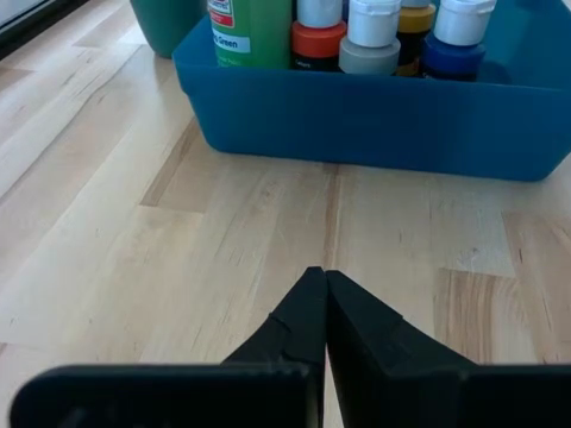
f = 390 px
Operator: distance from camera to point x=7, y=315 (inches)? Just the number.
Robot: 7.6
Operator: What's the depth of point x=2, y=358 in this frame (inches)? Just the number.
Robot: 7.0
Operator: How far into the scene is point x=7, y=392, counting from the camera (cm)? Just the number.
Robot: 16.8
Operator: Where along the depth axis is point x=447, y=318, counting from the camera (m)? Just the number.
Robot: 0.185
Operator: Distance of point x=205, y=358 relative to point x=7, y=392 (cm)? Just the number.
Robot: 8.7
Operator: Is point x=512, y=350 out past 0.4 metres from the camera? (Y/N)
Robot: N.
